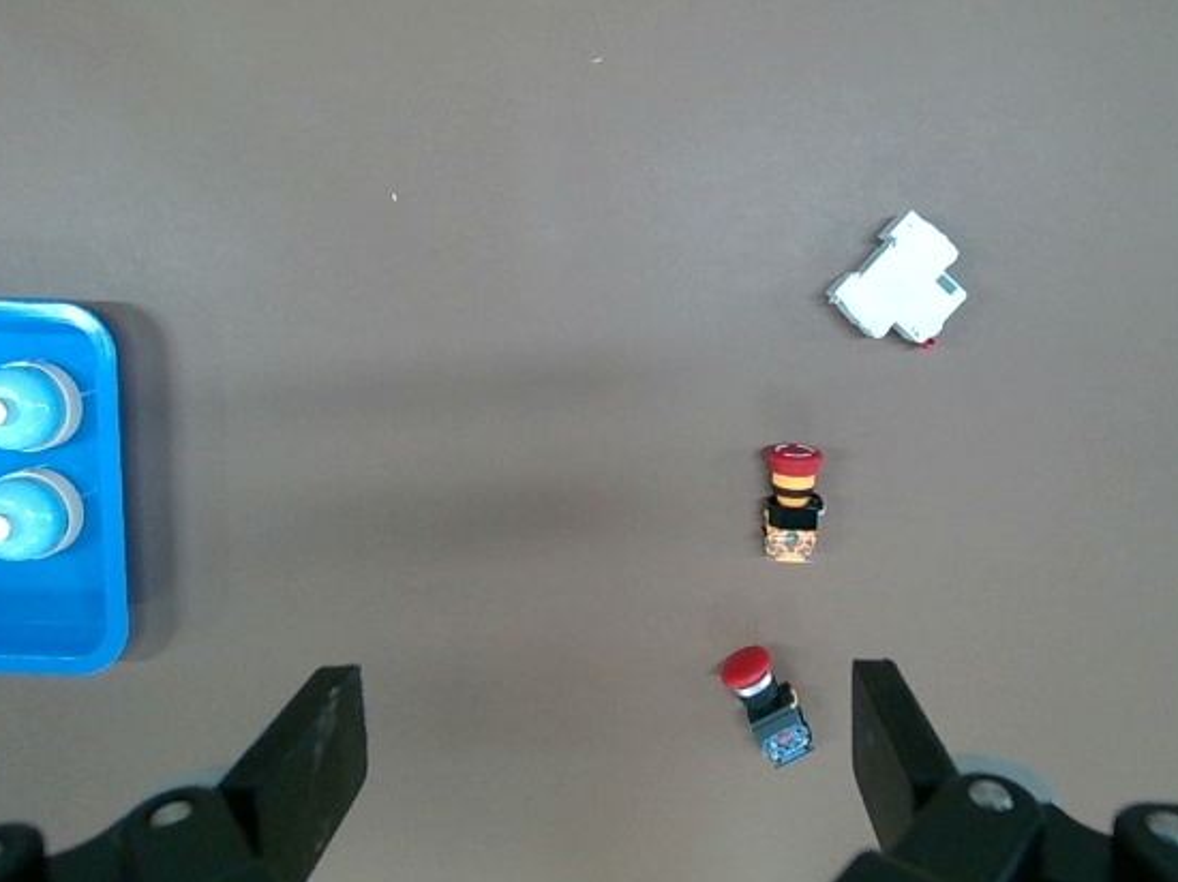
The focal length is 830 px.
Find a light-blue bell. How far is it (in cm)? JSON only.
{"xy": [26, 403], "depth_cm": 54.4}
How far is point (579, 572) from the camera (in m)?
0.597
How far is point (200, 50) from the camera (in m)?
0.559
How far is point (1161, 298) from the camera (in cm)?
56.6
